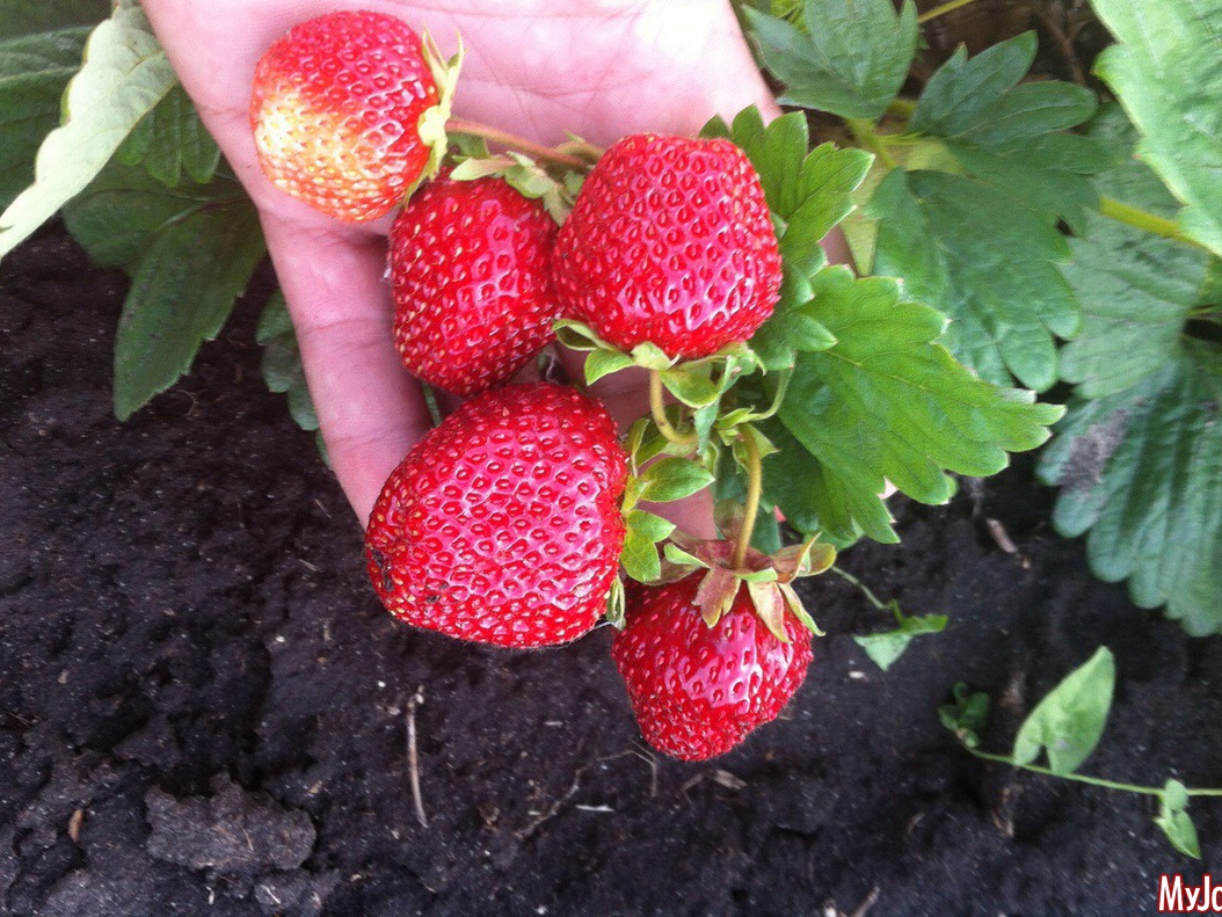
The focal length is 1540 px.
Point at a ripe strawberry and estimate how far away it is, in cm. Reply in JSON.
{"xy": [503, 519], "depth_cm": 20.9}
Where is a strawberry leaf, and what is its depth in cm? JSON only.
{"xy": [990, 210], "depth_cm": 23.8}
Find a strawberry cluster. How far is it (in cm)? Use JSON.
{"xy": [552, 445], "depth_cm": 21.1}
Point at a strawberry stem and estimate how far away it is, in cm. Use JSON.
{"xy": [526, 145], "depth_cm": 22.2}
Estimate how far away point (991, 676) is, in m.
0.300
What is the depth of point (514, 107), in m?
0.254
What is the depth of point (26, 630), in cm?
27.4
